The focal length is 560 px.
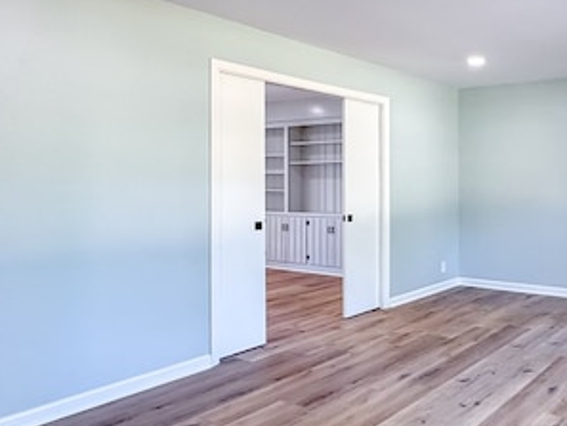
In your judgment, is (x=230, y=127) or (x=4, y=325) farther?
(x=230, y=127)

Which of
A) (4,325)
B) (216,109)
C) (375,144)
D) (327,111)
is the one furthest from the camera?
(327,111)

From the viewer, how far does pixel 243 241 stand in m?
4.47

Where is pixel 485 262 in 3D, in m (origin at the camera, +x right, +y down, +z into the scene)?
(2.48, 0.61, 6.54)

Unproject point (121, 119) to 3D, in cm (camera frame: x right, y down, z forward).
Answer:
(-94, -58, 363)

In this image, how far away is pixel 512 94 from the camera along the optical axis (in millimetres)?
6142

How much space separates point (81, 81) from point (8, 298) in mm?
1239

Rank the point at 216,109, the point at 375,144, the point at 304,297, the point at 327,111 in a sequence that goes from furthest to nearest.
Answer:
the point at 327,111
the point at 304,297
the point at 375,144
the point at 216,109

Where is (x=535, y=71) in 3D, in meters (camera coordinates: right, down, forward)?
(2.62, -1.47, 5.39)

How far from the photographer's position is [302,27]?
13.9 ft

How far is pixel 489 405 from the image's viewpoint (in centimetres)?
318

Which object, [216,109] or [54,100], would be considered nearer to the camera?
[54,100]

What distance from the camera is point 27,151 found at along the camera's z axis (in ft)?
10.7

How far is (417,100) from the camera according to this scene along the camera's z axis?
602cm

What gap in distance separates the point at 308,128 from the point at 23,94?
5.99m

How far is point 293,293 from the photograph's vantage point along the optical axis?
6.93 meters

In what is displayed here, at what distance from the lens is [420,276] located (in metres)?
6.22

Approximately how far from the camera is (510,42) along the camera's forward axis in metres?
4.32

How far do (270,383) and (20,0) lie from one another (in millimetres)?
2634

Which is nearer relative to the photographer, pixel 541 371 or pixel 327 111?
pixel 541 371

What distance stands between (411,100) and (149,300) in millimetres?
3561

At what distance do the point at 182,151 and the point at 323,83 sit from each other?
5.23 feet

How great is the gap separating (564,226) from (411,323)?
222 cm
